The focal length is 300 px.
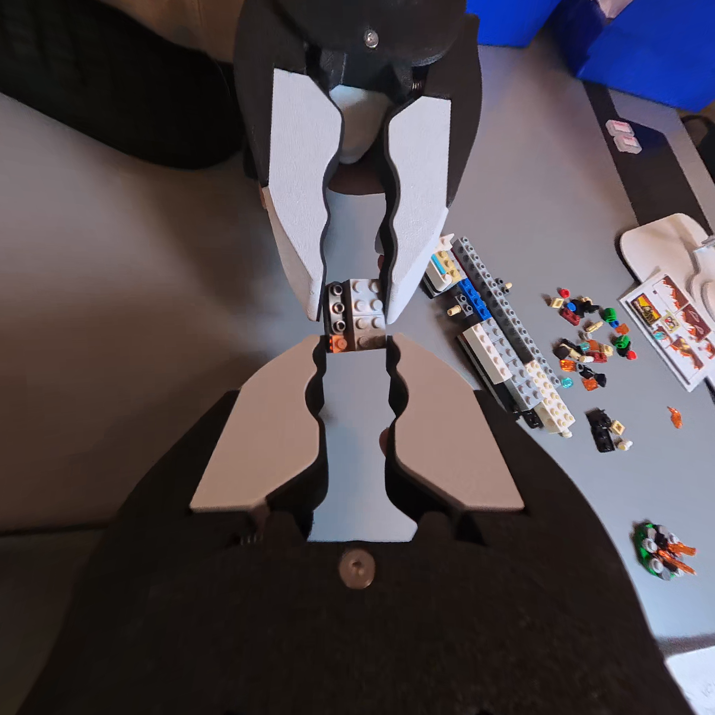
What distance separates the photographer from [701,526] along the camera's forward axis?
0.22 meters

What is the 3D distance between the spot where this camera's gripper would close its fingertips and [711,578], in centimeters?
30.4

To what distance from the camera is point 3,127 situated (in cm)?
17.0

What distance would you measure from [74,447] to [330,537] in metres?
0.13

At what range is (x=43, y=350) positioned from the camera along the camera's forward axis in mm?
143

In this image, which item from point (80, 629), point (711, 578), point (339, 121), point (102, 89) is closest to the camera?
point (80, 629)

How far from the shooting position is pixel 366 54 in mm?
112

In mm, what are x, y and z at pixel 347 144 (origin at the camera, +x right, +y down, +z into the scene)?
(-5, -107, 150)

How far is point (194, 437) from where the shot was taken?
78 mm

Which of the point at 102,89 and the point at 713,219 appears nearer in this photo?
the point at 102,89

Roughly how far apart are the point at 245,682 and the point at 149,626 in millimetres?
17

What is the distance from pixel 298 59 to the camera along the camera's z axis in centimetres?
11.1

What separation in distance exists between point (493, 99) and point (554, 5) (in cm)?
14.1

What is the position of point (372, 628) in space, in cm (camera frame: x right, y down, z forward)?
(0.2, 3.9, 4.3)

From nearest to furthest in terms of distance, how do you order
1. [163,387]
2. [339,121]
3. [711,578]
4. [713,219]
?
[339,121] < [163,387] < [711,578] < [713,219]

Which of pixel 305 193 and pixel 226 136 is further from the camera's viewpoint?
pixel 226 136

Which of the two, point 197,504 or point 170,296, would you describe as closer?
point 197,504

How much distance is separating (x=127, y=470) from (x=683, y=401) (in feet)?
1.33

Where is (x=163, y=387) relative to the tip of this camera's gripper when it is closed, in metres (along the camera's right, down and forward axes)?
(-0.098, 0.023, 0.009)

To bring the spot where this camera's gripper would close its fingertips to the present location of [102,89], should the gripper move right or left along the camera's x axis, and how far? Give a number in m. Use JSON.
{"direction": "left", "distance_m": 0.147}

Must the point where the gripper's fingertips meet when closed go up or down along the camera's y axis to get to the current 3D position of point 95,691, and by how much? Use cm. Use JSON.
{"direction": "down", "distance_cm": 5.1}

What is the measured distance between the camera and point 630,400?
0.24 m

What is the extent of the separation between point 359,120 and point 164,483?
0.538 ft

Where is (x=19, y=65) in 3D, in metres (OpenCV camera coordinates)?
(-0.187, -0.161, 0.166)

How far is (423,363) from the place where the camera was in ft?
0.35

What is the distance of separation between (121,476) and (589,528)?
0.568 feet

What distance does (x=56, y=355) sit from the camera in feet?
0.47
